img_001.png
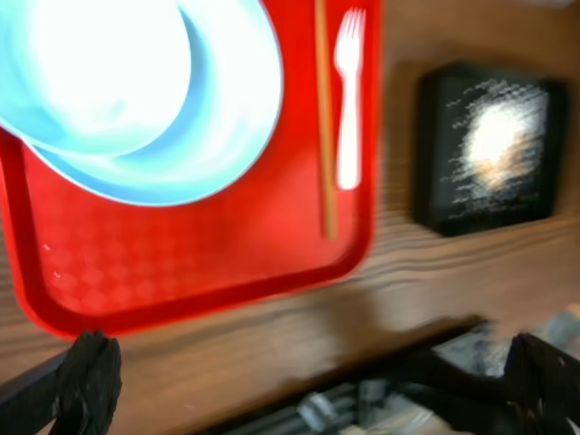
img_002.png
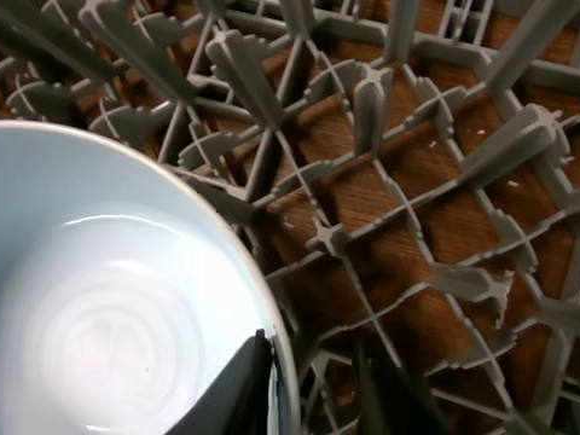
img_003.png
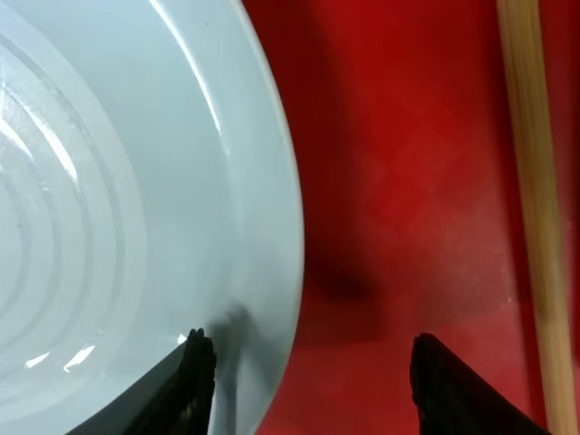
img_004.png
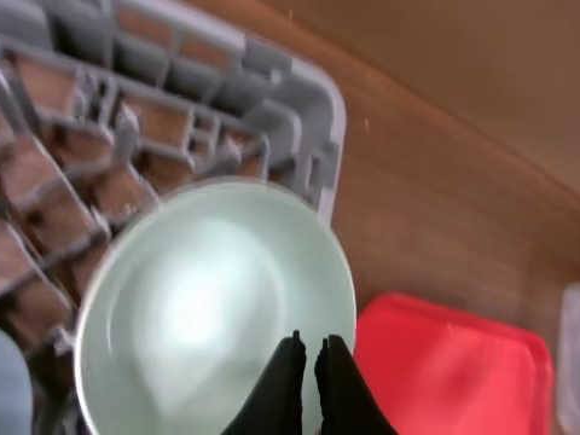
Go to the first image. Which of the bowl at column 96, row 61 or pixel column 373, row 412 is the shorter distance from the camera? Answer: The bowl at column 96, row 61 is nearer.
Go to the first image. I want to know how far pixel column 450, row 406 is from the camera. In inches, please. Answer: About 15.4 inches from the camera.
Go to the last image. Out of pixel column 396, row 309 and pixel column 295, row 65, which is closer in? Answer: I'd say pixel column 295, row 65.
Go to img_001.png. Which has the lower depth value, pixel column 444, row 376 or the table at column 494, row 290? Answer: Pixel column 444, row 376 is closer to the camera.
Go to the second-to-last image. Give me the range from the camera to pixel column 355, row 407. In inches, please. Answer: 4.4 inches, roughly.
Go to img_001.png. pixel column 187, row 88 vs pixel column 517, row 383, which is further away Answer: I'd go with pixel column 187, row 88.
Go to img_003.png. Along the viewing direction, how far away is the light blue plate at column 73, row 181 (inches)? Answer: Depth: 3.5 inches.
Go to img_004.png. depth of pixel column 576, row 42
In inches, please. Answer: About 11.4 inches from the camera.
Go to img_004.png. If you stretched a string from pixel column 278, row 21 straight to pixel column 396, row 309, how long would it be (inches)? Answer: The distance is about 11.0 inches.
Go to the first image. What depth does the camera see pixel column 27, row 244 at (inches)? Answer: It's roughly 10.3 inches from the lens.
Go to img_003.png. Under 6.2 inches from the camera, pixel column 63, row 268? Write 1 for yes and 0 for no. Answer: 1
